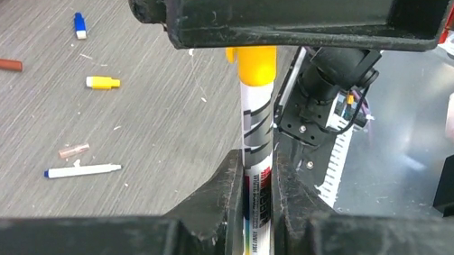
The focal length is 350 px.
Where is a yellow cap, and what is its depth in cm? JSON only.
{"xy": [95, 82], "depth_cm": 46.2}
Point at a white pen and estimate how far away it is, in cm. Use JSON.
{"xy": [77, 170], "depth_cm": 41.7}
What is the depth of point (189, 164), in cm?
46.9
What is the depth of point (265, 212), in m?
0.13
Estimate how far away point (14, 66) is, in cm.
44.0
